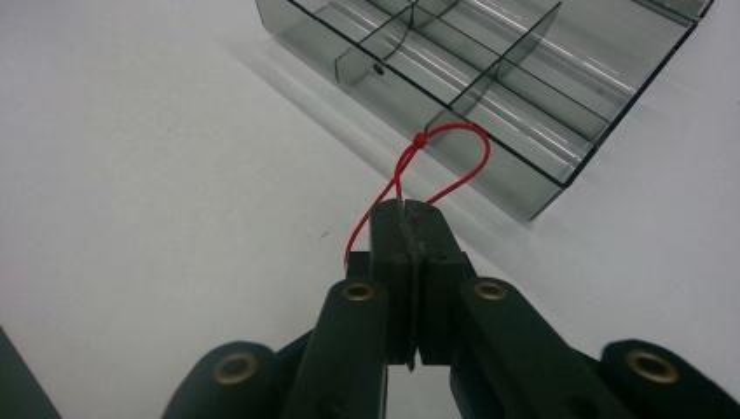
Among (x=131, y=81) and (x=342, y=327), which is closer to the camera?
(x=342, y=327)

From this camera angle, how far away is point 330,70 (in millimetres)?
208

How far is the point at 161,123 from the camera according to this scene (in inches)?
8.06

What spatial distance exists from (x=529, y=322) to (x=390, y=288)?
2.8cm

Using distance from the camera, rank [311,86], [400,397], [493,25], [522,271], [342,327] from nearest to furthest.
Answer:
[342,327], [400,397], [522,271], [311,86], [493,25]

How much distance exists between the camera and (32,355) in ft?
0.502

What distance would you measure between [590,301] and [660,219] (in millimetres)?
60

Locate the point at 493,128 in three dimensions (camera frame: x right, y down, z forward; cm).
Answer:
(6.6, -4.3, 20.3)

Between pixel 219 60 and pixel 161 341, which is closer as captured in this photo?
pixel 161 341

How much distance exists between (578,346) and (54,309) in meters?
0.222

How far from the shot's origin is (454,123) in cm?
15.5

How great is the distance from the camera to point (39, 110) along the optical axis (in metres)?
0.207

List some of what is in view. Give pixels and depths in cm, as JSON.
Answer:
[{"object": "box wall", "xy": [520, 184], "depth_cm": 15.5}]

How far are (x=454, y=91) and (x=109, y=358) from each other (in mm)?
209

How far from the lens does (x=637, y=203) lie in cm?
18.7

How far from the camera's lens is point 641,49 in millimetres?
230

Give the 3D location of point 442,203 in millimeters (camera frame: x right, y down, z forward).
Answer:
(36, -3, 186)

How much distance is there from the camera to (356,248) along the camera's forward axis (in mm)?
175
